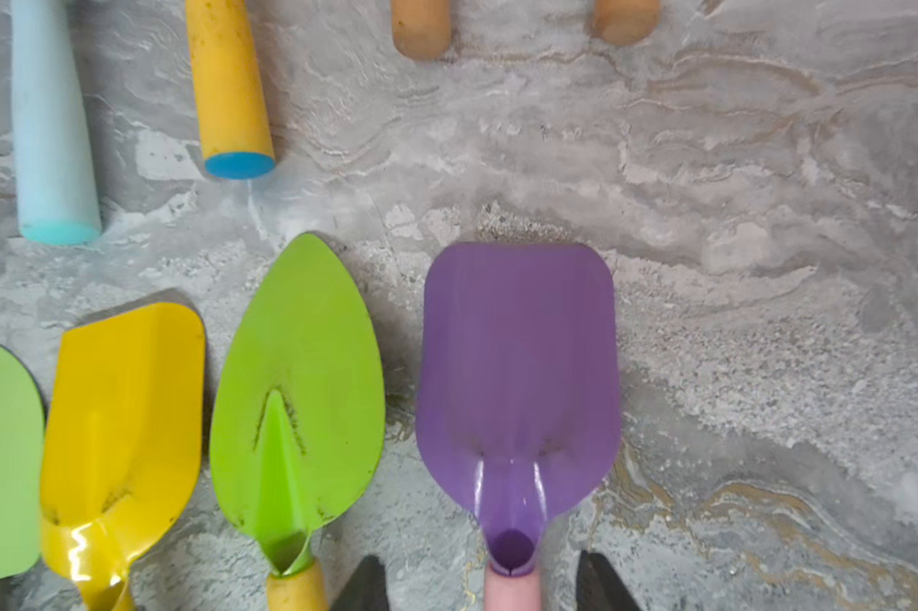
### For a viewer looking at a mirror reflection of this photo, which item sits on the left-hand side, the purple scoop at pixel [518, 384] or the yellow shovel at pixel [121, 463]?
The purple scoop

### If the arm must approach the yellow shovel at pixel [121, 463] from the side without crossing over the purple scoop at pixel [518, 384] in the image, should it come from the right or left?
Left

